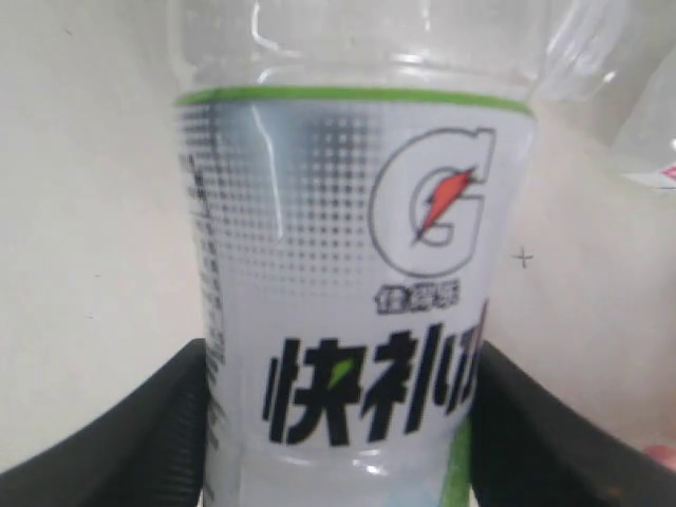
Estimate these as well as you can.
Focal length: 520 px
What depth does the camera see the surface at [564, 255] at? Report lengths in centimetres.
24.3 cm

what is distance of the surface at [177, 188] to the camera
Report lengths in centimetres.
24.1 cm

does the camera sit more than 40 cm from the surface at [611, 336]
no

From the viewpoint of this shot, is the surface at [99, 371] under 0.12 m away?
no

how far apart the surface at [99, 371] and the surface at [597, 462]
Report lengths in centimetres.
24.1 cm

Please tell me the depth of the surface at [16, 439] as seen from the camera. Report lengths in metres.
0.262 m

